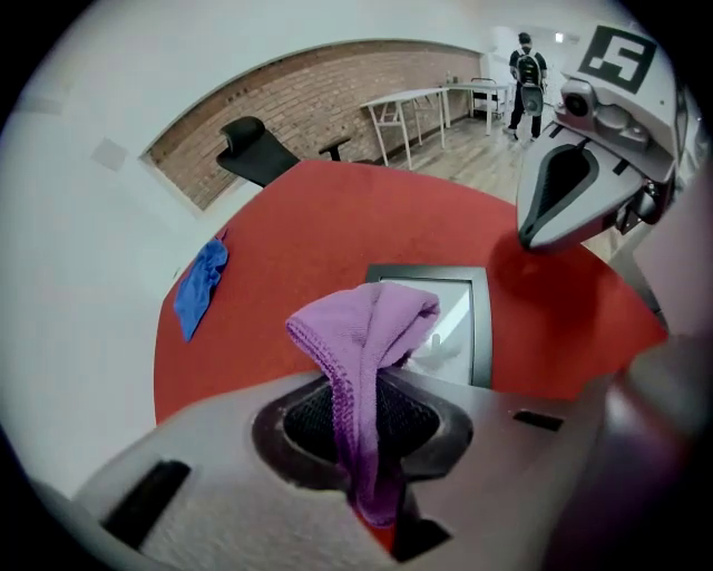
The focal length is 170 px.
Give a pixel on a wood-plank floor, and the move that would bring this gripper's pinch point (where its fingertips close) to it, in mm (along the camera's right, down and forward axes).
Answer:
(479, 168), offset (1290, -1270, 1217)

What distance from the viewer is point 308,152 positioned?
51.93 inches

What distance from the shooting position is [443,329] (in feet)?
0.41

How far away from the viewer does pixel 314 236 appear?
0.25 metres

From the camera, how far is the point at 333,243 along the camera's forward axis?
0.759 feet

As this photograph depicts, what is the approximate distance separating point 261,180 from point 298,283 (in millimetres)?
899

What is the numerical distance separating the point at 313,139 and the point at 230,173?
811mm

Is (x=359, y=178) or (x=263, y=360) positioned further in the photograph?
(x=359, y=178)

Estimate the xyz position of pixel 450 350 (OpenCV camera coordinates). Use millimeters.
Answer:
(73, 51, 115)

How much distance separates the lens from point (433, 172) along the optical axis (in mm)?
1481

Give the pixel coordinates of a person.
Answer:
(524, 73)

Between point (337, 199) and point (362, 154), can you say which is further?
point (362, 154)

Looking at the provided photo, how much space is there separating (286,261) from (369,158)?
2.09 metres

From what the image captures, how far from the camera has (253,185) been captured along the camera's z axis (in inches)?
24.57

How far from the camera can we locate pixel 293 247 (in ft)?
0.85

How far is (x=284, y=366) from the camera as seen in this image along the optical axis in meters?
0.16

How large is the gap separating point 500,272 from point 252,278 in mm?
342

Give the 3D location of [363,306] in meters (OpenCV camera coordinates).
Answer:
(0.005, 0.015, 0.118)

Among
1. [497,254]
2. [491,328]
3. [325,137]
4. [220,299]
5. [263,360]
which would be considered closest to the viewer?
[491,328]
